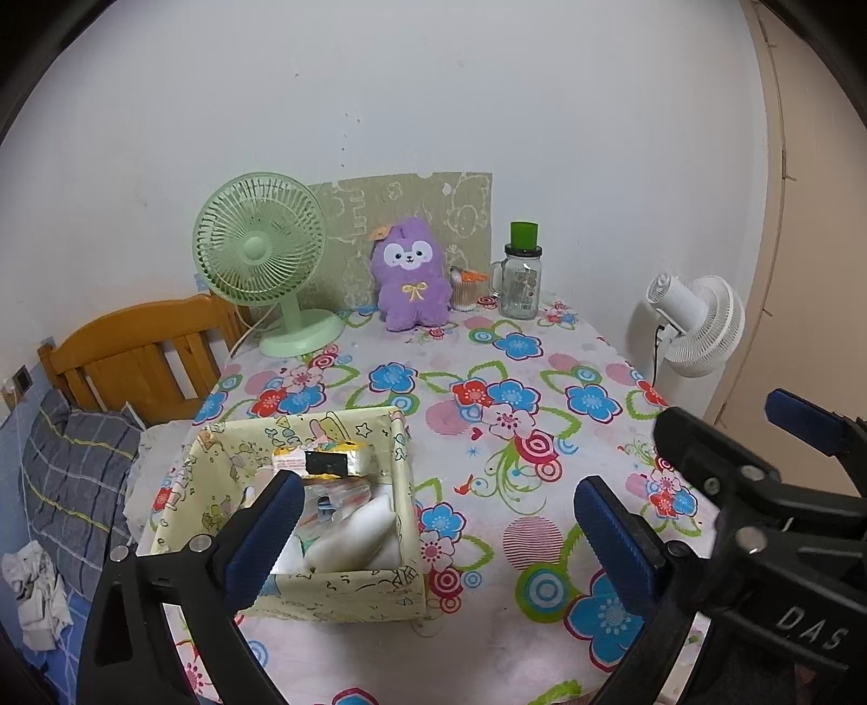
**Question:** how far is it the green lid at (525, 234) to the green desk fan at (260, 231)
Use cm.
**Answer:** Just about 44.1 centimetres.

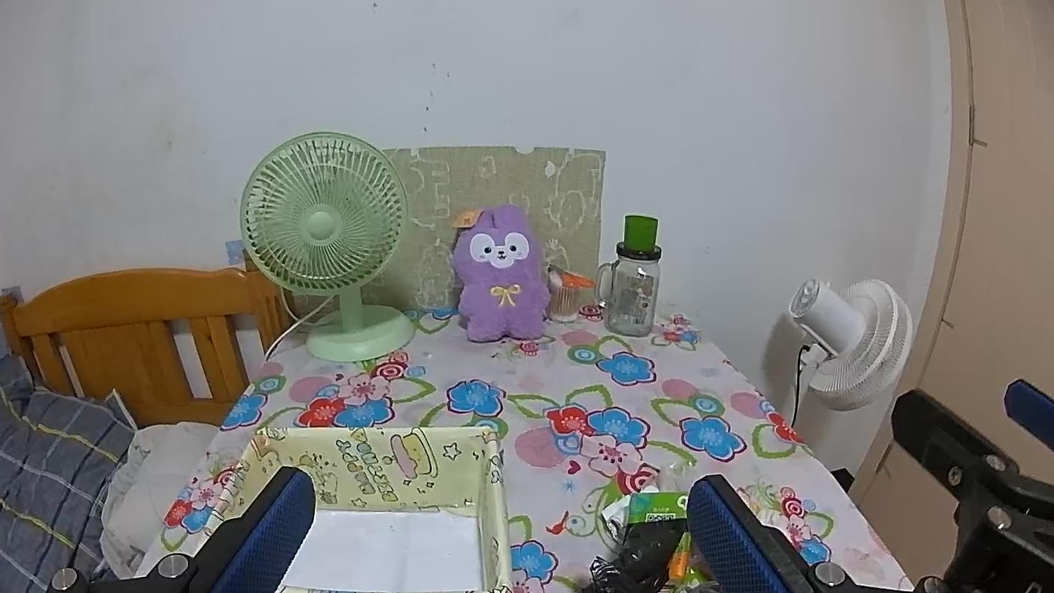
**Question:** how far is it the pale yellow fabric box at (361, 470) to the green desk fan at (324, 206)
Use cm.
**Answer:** Just about 31.8 centimetres.

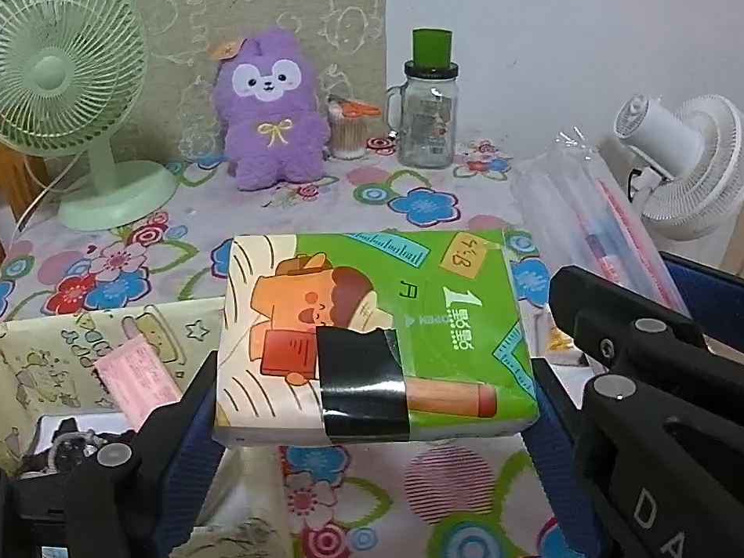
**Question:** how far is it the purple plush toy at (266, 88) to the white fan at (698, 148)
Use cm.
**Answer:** Just about 71.6 centimetres.

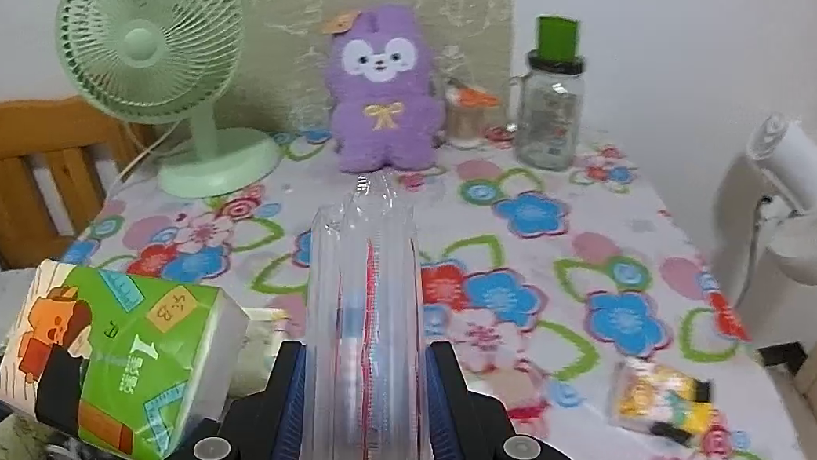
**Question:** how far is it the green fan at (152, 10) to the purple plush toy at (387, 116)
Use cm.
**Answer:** Just about 29.2 centimetres.

